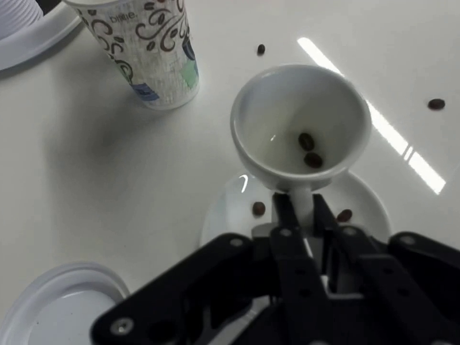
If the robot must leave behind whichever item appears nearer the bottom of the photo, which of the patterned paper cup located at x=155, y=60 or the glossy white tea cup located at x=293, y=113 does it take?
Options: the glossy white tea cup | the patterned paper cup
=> the patterned paper cup
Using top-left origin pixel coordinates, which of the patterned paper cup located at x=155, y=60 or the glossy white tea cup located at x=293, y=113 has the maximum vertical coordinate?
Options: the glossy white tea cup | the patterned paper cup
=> the glossy white tea cup
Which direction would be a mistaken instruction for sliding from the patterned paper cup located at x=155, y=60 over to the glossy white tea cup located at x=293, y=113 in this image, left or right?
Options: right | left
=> left
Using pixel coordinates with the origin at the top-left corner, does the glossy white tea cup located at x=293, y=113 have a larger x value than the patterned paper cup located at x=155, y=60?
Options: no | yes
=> yes
